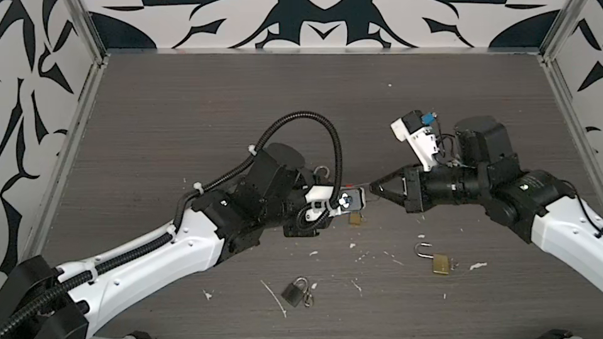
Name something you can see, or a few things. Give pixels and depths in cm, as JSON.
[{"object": "black padlock with keys", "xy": [298, 293], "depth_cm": 85.0}, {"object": "large brass padlock", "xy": [441, 263], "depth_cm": 88.2}]
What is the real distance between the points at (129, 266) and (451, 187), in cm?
43.5
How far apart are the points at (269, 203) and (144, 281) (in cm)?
18.4
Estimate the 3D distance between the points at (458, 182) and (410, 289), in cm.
29.2
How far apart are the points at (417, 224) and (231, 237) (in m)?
0.493
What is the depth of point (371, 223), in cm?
94.7
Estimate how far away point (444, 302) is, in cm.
85.1
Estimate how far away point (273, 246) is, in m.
0.913
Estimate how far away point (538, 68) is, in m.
1.245
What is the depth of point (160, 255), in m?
0.512
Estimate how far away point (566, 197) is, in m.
0.568
